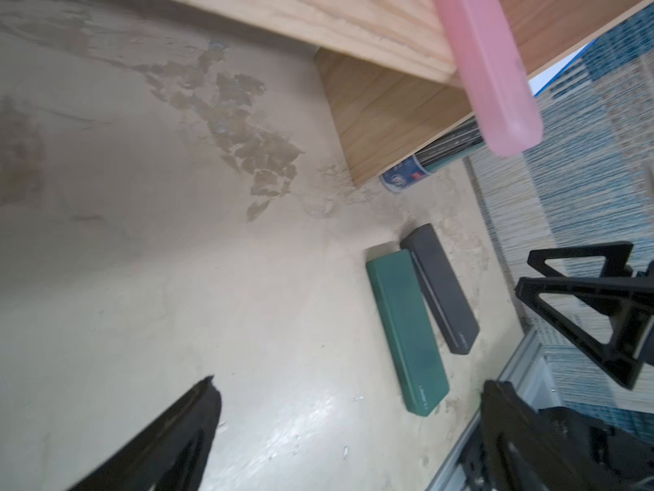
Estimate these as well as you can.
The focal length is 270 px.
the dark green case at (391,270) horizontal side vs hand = right
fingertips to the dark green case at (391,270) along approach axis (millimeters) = 255
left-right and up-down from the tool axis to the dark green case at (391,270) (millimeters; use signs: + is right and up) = 53, -118
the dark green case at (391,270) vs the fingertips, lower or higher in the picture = higher
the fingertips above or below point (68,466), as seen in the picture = above
